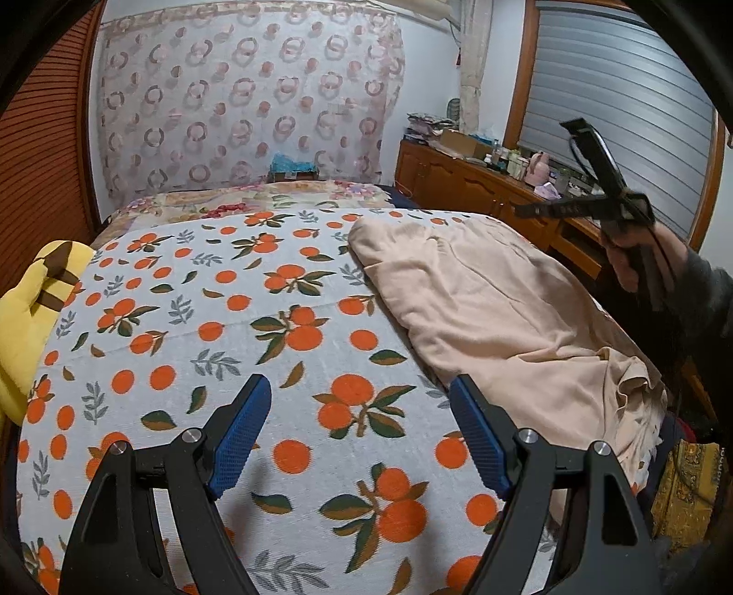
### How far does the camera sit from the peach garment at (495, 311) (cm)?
~25cm.

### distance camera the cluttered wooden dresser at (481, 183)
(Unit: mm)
~1435mm.

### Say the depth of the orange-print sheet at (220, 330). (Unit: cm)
~19cm.

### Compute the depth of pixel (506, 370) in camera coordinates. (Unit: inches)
~8in.

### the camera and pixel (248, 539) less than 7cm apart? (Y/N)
N.

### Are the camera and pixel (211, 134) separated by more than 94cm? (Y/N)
Y.

